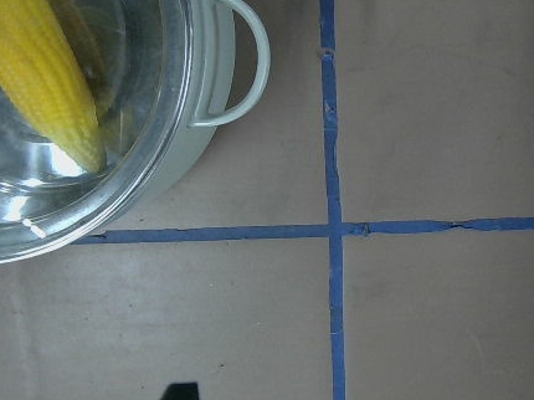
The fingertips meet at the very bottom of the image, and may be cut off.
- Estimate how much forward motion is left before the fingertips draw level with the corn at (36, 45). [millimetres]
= 175
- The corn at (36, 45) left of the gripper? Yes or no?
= Yes
